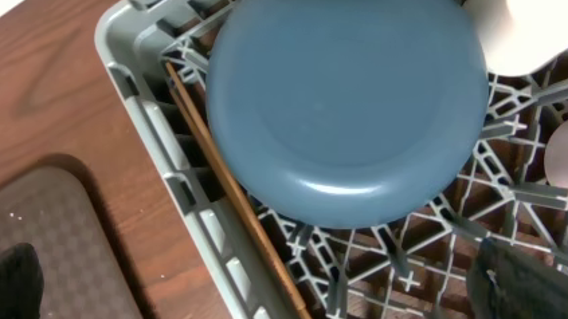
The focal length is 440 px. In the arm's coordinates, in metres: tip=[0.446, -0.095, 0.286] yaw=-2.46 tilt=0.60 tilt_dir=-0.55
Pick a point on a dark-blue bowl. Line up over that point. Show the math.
Dark-blue bowl: pixel (349, 82)
Where the gripper would land: (317, 212)
Gap right in the image ≈ 0.024 m
Gap up in the image ≈ 0.081 m
Image right, in the arm's axes = (cos(yaw), sin(yaw)) = (cos(-2.46), sin(-2.46)) = (-0.777, -0.630)
Image up, in the arm's axes = (-sin(yaw), cos(yaw)) = (0.630, -0.777)
Move = gap right × image right + gap up × image up = 0.024 × (-0.777, -0.630) + 0.081 × (0.630, -0.777) = (0.032, -0.078) m
Target = tip + move = (0.446, -0.095) + (0.032, -0.078) = (0.478, -0.173) m
Length of the move = √(0.032² + (-0.078)²) = 0.084 m
Lined up before the move (within 0.02 m)? 0.084 ≥ 0.02, so no
